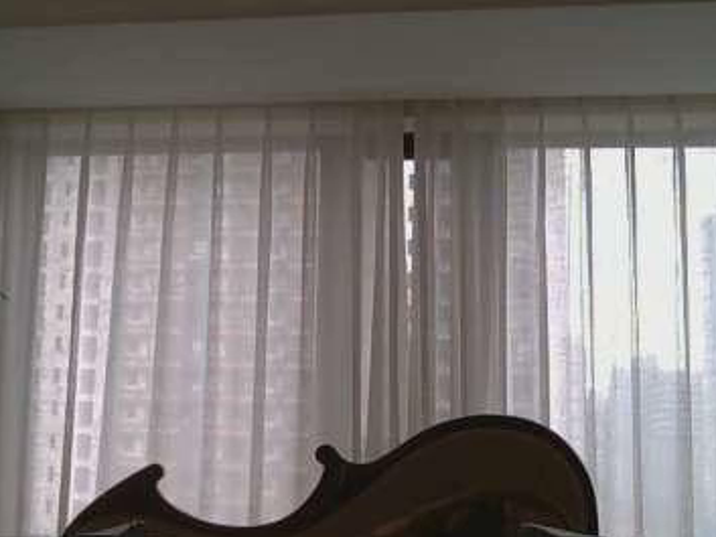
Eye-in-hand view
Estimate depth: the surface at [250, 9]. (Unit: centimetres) 243cm.
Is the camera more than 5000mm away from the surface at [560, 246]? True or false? False.
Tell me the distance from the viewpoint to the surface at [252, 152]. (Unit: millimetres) 3257mm.
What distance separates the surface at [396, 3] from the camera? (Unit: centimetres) 240cm.
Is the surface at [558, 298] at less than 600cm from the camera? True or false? True.
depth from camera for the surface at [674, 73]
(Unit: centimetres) 283cm.
